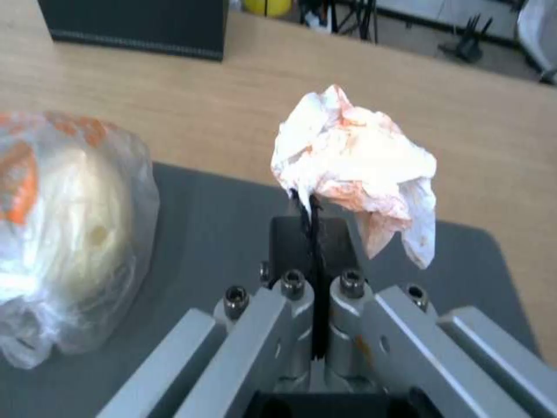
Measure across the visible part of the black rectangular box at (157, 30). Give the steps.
Actual size ≈ 19.8 cm
Edge pixels: (49, 30), (224, 30)
Apparent size = 224 − 49 = 175 px
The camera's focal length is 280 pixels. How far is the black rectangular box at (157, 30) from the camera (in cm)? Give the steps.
Distance from the camera = focal length × actual size ÷ apparent size = 280 × 19.8 ÷ 175 = 31.7 cm
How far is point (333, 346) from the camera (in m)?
0.097
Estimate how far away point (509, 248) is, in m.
0.291
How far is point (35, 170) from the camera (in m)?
0.136
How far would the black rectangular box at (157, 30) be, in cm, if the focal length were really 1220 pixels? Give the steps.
Distance from the camera = focal length × actual size ÷ apparent size = 1220 × 19.8 ÷ 175 = 138.0 cm
